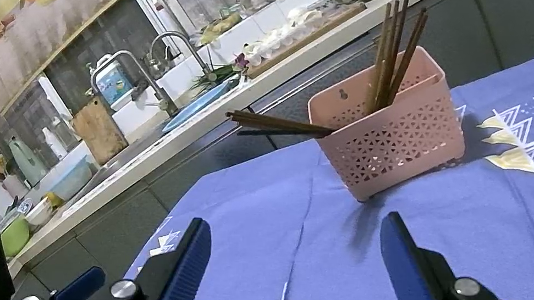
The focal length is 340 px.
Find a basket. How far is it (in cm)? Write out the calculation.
Position in the image: (376, 150)
Edge pixels: (324, 152), (450, 97)
Size in pixels = sqrt((450 - 324)^2 + (152 - 97)^2) = 137 px
Actual size ≈ 15.5 cm
Depth = focal length * actual size / size in pixels = 340 * 15.5 / 137 = 38.5 cm
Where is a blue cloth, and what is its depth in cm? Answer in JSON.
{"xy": [523, 215], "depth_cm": 25.7}
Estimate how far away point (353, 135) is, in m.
0.368
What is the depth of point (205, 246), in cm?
11.1
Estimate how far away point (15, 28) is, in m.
1.160
